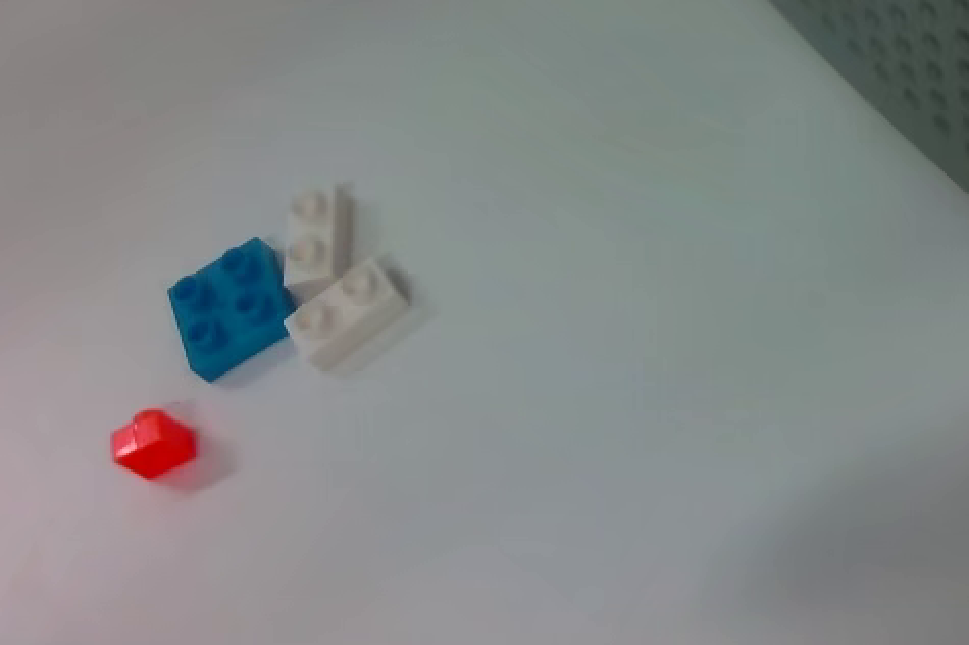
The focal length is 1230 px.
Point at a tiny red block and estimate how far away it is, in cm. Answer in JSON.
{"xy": [151, 441], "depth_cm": 33.4}
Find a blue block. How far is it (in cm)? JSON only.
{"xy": [229, 307], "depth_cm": 35.5}
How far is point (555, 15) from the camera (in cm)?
38.2
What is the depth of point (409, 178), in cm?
37.0
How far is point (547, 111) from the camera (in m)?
0.365
